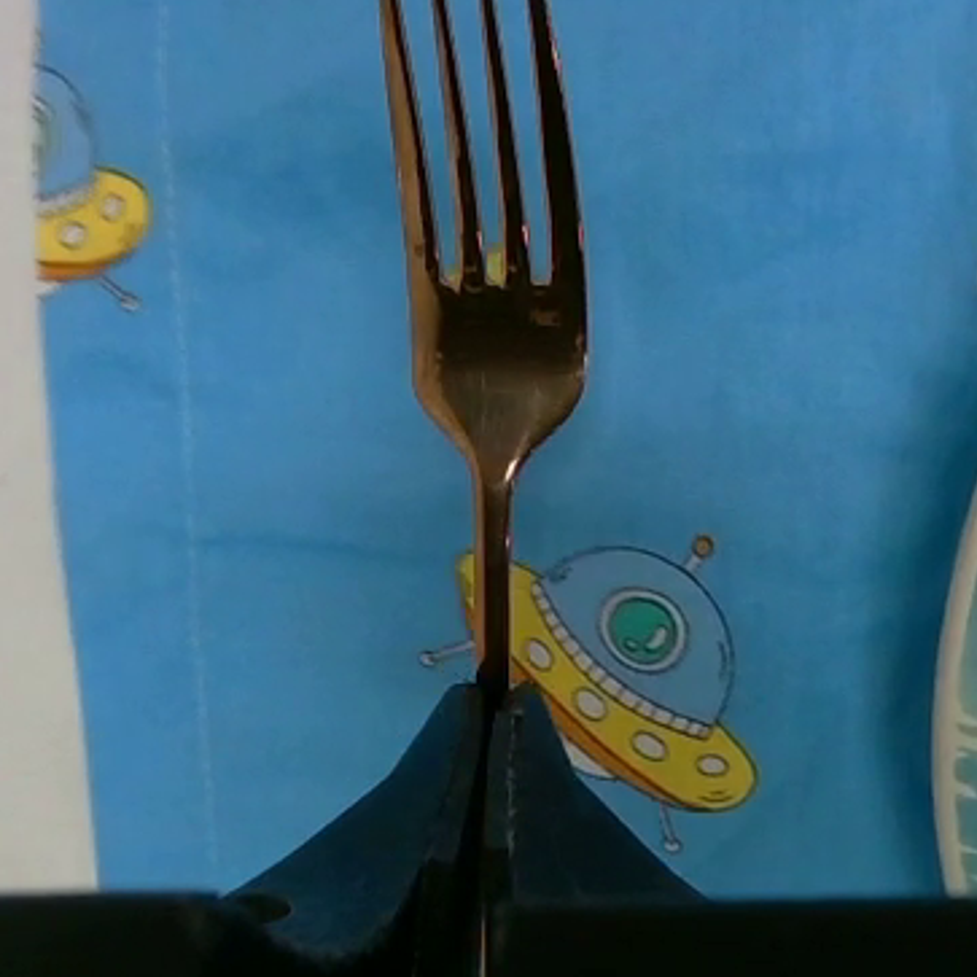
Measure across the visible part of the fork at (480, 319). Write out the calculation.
Physical size ≈ 2.3 cm
Opposite edges: (413, 326), (585, 310)
Size in pixels = √((585 - 413)² + (326 - 310)²) = 173 px
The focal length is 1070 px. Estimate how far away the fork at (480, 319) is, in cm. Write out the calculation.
Depth = focal length · physical size / size in pixels = 1070 · 2.3 / 173 = 14.2 cm
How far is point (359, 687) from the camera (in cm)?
18.7
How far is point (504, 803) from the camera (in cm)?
10.0
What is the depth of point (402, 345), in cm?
17.3
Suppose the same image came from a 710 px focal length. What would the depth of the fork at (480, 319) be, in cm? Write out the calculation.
Depth = focal length · physical size / size in pixels = 710 · 2.3 / 173 = 9.4 cm
